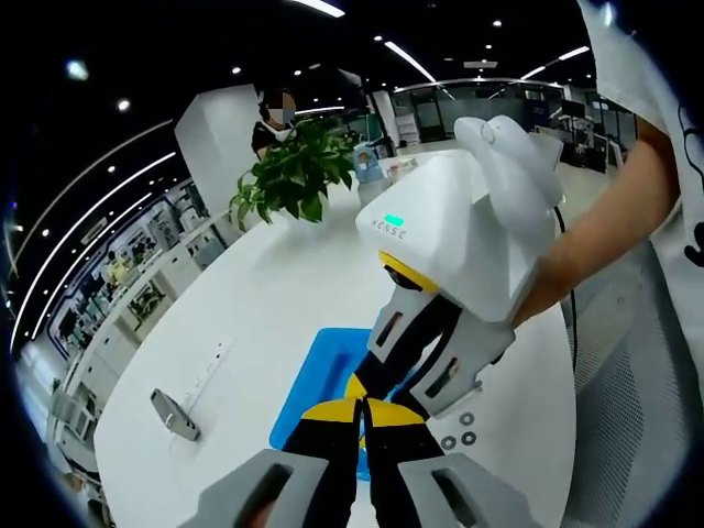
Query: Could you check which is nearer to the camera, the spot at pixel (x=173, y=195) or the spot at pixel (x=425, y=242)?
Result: spot at pixel (x=425, y=242)
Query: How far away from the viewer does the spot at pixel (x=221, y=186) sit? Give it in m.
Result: 2.391
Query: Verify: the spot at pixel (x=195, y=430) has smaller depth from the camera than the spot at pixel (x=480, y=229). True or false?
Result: False
